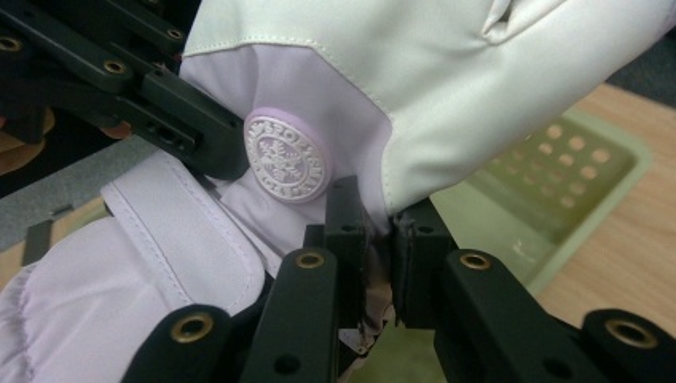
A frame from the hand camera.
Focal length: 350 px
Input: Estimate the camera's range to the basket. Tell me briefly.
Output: The basket appears at a camera distance of 27.9 centimetres.
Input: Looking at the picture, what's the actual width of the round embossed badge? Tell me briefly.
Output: For the round embossed badge, the width is 2.7 centimetres.
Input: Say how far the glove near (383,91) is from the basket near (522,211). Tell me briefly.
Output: Going straight from the glove near (383,91) to the basket near (522,211) covers 24.8 centimetres.
